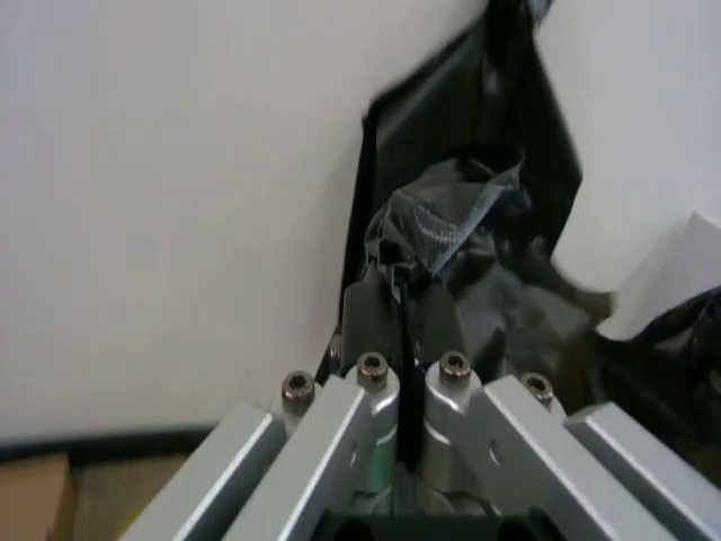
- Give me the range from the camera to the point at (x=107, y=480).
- Seen from the camera, the point at (x=107, y=480) lies at a depth of 53.7 cm.
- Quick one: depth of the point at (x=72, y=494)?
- The point at (x=72, y=494) sits 49.8 cm from the camera.
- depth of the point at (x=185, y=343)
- The range from the camera to the point at (x=185, y=343) is 51.5 cm.
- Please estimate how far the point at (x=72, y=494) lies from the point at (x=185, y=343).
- The real-world distance between the point at (x=72, y=494) and the point at (x=185, y=343) is approximately 21.3 cm.
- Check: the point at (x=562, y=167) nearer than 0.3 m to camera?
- no
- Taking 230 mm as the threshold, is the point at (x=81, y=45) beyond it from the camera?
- yes
